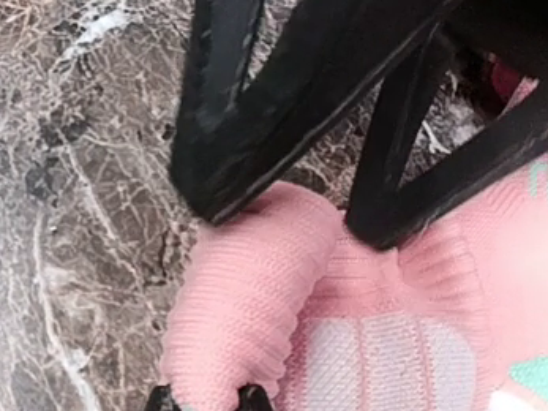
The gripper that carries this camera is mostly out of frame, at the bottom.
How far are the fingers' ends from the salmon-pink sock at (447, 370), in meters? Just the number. 0.056
